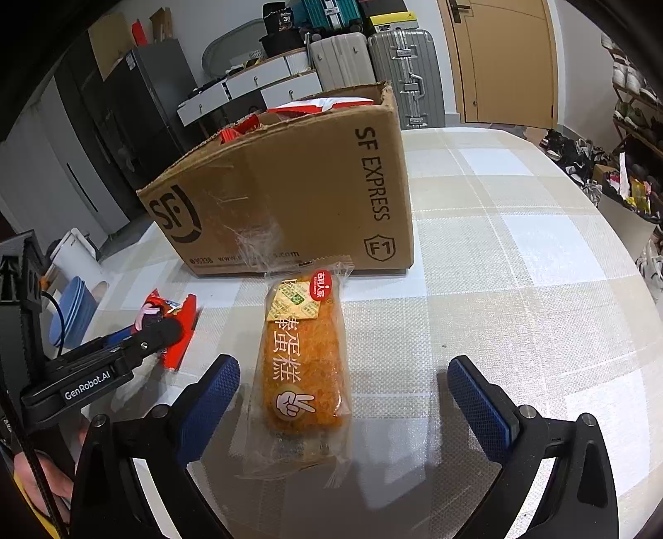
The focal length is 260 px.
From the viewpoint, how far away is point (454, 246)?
0.613 ft

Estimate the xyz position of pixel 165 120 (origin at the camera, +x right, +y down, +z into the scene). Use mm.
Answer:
(-1381, -1290, 1281)

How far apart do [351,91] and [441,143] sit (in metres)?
0.17

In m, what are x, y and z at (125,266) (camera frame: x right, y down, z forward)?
(-0.425, -0.040, 0.360)

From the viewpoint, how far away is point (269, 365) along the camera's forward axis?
119mm

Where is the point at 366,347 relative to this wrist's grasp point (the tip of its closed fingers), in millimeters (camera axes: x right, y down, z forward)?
(13, 1, 27)

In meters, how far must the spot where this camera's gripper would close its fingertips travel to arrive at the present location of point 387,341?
0.04

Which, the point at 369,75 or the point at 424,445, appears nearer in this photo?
the point at 424,445

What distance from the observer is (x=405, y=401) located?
129 millimetres

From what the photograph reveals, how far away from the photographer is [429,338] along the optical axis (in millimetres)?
148

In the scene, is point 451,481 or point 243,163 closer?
point 451,481

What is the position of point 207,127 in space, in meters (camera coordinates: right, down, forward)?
(-1.058, -1.248, 1.488)

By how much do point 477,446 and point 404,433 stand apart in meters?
0.04

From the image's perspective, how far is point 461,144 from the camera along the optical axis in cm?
30.3

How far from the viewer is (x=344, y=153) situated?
117 millimetres

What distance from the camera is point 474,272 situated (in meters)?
0.17

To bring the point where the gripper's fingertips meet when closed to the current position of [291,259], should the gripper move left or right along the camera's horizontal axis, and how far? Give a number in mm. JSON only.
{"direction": "left", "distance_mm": 40}

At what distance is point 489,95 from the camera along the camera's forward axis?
1383 mm

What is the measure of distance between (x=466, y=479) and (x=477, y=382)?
0.06 meters

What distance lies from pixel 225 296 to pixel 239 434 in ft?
0.41

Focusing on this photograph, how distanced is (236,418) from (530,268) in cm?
23.8

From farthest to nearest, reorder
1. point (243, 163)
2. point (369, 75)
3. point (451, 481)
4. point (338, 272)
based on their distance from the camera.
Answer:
point (369, 75) → point (338, 272) → point (243, 163) → point (451, 481)

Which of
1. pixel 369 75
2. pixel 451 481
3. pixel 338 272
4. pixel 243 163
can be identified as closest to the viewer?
pixel 451 481

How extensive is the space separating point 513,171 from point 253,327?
0.33 metres

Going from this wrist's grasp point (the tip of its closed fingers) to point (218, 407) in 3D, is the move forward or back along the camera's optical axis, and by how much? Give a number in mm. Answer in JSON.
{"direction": "back", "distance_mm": 41}

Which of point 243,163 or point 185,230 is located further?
point 185,230

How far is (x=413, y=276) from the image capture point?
180 millimetres
